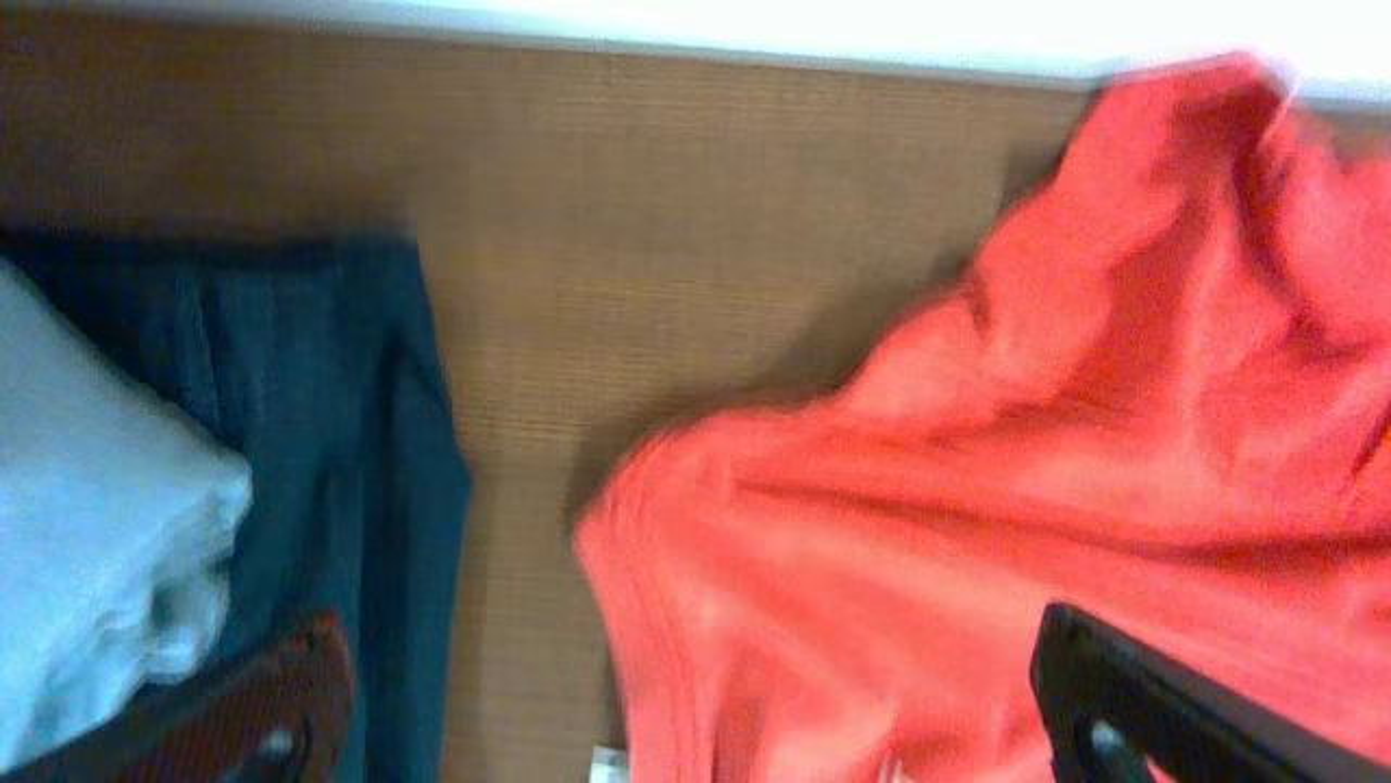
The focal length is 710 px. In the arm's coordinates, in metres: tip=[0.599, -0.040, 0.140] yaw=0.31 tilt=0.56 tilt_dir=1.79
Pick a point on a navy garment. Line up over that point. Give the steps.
Navy garment: at (277, 336)
Going straight down, the gripper lands at: (667, 539)
Error right in the image ≈ -0.108 m
Error up in the image ≈ 0.058 m
Image right, in the arm's axes = (cos(yaw), sin(yaw)) = (cos(0.31), sin(0.31)) = (0.952, 0.305)
Image up, in the arm's axes = (-sin(yaw), cos(yaw)) = (-0.305, 0.952)
Move = error right × image right + error up × image up = -0.108 × (0.952, 0.305) + 0.058 × (-0.305, 0.952) = (-0.121, 0.022) m
Goal = tip + move = (0.599, -0.040) + (-0.121, 0.022) = (0.478, -0.018) m
Distance to move = √((-0.121)² + 0.022²) = 0.123 m
Lined up before moving (within 0.02 m)? 0.123 ≥ 0.02, so no
